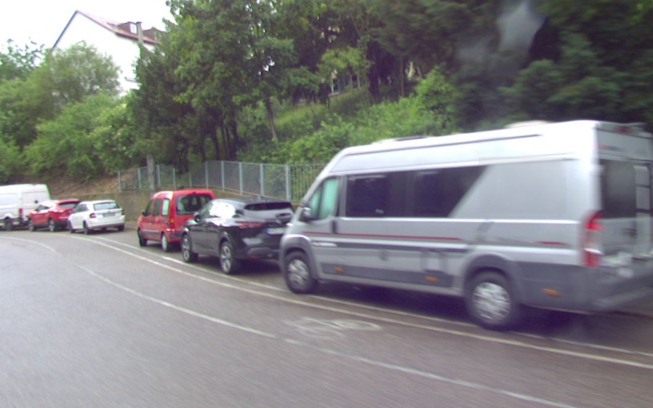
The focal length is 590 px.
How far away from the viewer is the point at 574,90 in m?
9.48

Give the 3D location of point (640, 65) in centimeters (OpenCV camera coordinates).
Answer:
(601, -258, 1091)

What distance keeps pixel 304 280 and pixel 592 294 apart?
5163 millimetres

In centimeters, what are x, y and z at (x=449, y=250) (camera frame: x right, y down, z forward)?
(162, 59, 762)

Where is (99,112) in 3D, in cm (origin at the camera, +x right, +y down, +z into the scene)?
(-1578, -627, 4294)

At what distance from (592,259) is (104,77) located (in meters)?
48.4

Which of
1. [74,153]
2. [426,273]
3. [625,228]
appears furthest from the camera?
[74,153]

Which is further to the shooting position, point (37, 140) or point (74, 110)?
point (37, 140)

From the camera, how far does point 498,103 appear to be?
1183 cm

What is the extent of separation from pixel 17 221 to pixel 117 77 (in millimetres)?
18938

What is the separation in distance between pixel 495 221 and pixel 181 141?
2453 cm

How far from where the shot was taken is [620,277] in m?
6.67

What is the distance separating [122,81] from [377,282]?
50959 millimetres

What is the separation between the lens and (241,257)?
1254 cm

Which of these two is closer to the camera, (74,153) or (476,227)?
(476,227)

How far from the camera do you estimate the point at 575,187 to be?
637 cm

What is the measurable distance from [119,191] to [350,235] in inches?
1227

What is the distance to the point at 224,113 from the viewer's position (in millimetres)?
26688

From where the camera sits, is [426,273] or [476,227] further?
[426,273]

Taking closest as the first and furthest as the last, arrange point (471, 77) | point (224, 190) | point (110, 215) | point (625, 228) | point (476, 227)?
point (625, 228)
point (476, 227)
point (471, 77)
point (224, 190)
point (110, 215)

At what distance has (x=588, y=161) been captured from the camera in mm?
6268

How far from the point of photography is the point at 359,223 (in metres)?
9.05

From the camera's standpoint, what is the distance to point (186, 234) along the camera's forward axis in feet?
51.2
